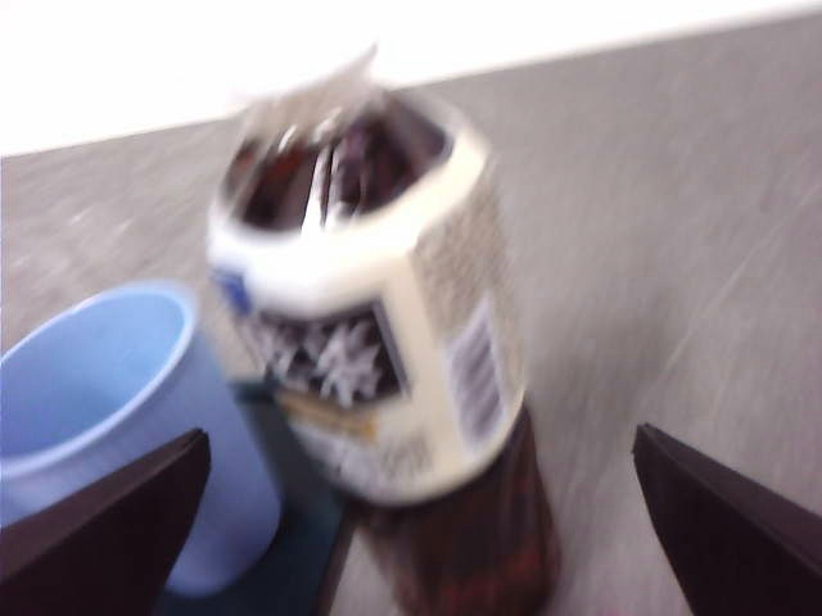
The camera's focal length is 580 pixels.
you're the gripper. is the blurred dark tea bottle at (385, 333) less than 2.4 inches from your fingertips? yes
